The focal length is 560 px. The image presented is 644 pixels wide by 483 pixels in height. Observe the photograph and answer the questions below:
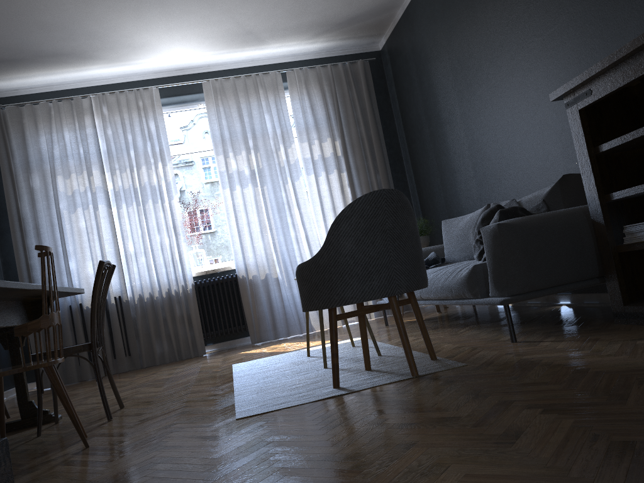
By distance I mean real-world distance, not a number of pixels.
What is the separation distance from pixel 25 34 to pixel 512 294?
443 centimetres

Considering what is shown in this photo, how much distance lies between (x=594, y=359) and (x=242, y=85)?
476 centimetres

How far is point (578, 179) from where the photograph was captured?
3091 millimetres

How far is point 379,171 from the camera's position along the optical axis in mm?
5999

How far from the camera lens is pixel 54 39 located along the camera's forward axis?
15.9ft

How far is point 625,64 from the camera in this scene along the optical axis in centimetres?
232

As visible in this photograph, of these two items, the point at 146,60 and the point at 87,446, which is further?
the point at 146,60

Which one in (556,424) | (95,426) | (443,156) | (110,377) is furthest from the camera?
(443,156)

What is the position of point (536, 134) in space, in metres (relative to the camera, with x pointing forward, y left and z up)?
(3.74, -1.44, 0.77)

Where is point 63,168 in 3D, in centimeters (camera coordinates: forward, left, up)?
(549, 254, 81)

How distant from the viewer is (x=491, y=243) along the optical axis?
2.75 meters

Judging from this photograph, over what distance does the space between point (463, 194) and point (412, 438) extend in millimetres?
3723

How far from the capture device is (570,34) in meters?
3.24

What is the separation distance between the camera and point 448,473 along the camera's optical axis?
123 cm

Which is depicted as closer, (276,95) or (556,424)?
(556,424)

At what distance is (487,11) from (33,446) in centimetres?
394

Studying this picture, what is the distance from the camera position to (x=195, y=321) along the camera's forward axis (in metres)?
5.54

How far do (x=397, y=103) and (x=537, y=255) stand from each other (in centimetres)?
385

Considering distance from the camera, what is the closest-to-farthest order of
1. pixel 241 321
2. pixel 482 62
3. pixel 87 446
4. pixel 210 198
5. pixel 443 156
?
1. pixel 87 446
2. pixel 482 62
3. pixel 443 156
4. pixel 241 321
5. pixel 210 198

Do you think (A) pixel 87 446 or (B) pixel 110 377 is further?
(B) pixel 110 377

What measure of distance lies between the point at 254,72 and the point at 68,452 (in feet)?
15.6

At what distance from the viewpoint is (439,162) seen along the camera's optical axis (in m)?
5.34

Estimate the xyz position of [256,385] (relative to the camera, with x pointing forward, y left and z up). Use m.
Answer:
(2.96, 0.35, -0.72)
